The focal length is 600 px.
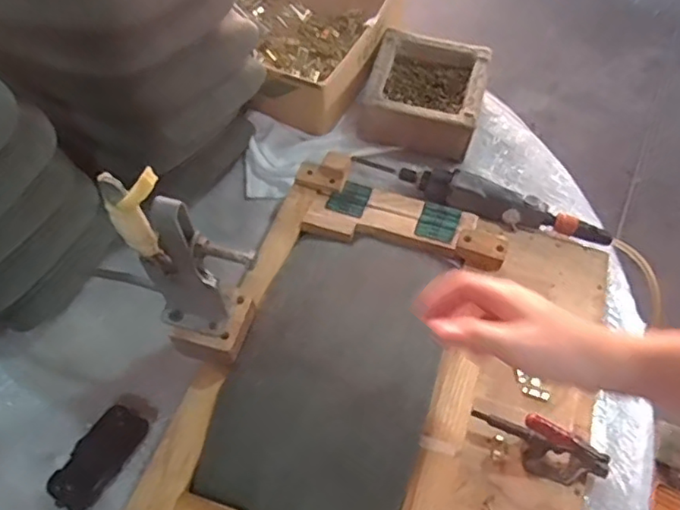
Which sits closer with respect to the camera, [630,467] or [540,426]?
[540,426]

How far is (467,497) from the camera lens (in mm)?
614

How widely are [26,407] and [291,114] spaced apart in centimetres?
51.2

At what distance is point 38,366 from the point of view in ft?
2.276

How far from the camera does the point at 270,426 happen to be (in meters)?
0.599

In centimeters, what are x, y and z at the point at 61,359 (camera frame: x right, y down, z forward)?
(-32.7, 12.2, 70.0)

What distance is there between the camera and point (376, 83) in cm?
85.9

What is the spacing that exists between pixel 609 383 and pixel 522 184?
1.541ft

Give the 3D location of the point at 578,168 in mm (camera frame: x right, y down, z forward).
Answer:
(756, -275, 1893)

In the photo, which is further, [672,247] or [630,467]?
[672,247]

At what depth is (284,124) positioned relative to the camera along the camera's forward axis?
2.905ft

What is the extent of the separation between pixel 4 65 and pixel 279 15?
0.468 meters

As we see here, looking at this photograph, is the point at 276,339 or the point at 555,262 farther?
the point at 555,262

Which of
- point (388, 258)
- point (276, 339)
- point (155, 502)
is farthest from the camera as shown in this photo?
point (388, 258)

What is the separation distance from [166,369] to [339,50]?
575mm

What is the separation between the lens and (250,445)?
1.924 ft

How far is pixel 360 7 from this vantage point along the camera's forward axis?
1018 mm

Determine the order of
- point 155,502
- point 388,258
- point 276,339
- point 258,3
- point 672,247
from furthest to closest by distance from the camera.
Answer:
point 672,247
point 258,3
point 388,258
point 276,339
point 155,502

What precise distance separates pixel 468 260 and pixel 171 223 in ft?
1.261

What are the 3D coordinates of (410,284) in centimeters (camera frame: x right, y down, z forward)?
(8.2, 3.4, 68.8)

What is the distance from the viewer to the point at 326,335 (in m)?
0.653

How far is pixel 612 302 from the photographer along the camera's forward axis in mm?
759

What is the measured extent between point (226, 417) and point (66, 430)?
0.633 feet
